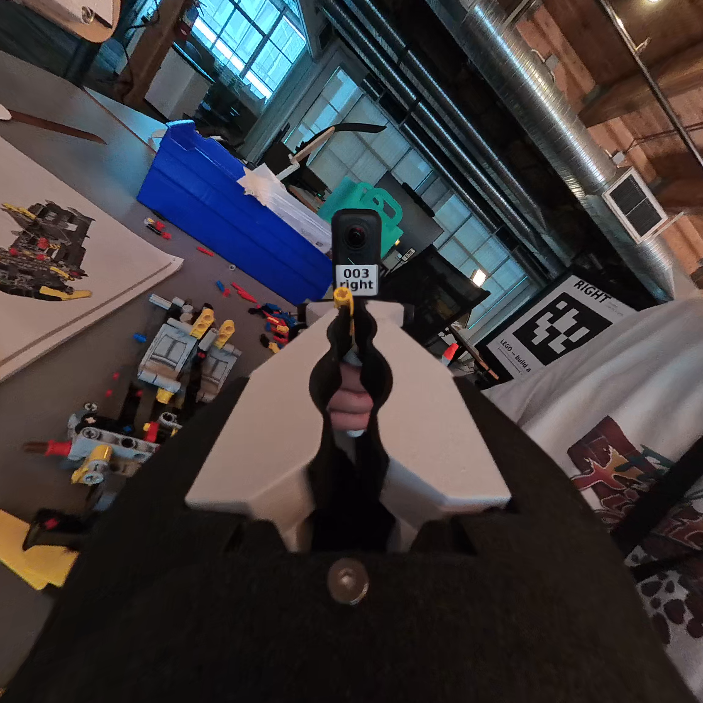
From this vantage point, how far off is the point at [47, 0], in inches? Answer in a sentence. The camera is separated from the point at [47, 0] by 11.1 inches.
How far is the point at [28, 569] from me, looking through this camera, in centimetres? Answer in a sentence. Measured from the camera, the point at [28, 569] is 12.2 centimetres away.
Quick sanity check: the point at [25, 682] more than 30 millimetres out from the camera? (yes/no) yes
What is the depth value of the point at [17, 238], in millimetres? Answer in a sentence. The point at [17, 238] lies at roughly 243 millimetres from the camera.
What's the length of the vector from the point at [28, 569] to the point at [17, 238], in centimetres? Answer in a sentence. The real-world distance between the point at [28, 569] and the point at [17, 238] is approximately 23.8 centimetres.
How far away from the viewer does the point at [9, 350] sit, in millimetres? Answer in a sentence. Along the camera's viewing axis, the point at [9, 350] is 180 millimetres out.
